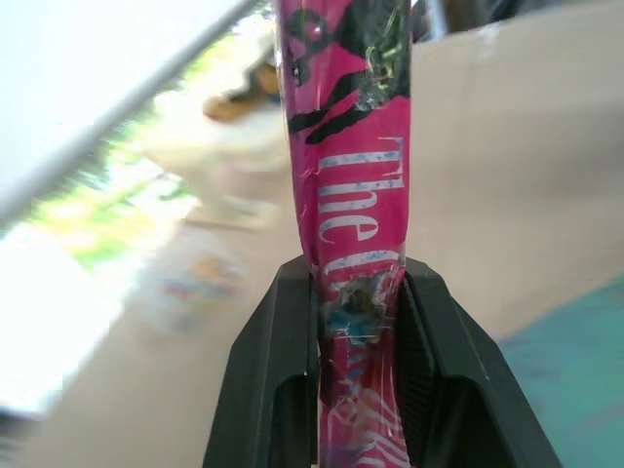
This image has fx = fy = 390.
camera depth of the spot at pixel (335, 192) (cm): 7
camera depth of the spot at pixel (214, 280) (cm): 43
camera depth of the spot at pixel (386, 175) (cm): 6
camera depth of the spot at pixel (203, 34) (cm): 80
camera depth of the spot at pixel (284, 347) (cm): 6
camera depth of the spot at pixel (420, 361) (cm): 6
